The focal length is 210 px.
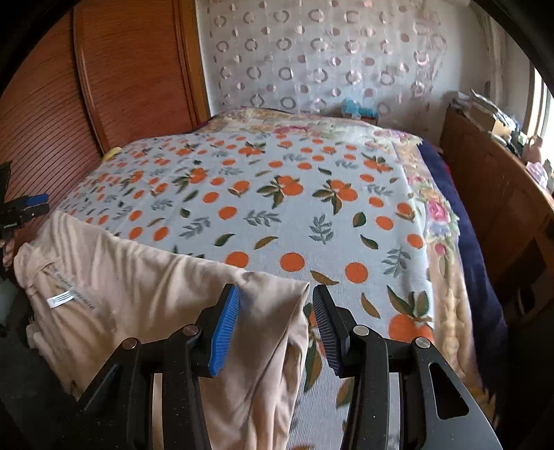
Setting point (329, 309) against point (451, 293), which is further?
point (451, 293)

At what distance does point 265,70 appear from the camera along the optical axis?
5.011ft

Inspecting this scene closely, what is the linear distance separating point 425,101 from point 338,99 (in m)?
0.778

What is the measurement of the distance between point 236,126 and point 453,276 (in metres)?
1.182

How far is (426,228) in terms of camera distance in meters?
0.519

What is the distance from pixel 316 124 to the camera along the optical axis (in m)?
1.081

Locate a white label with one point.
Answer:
(61,298)

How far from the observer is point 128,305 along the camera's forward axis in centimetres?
13.3

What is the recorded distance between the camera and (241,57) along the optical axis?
1465mm

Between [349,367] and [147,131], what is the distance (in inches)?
48.64

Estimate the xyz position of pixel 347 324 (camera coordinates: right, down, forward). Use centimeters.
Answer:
(2.8, 3.7, 7.9)

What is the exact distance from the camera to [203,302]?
0.428ft

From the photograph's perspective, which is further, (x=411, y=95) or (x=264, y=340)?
(x=411, y=95)

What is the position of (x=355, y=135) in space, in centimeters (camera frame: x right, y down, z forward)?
(39.7, -51.1, 97.4)

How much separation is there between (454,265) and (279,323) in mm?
528

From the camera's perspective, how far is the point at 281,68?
58.26 inches

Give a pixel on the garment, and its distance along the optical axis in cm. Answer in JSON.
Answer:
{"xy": [139, 287], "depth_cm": 14.0}

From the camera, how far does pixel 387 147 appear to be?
0.881 m

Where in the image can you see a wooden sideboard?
(492, 194)

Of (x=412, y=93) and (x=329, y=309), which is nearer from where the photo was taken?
(x=329, y=309)
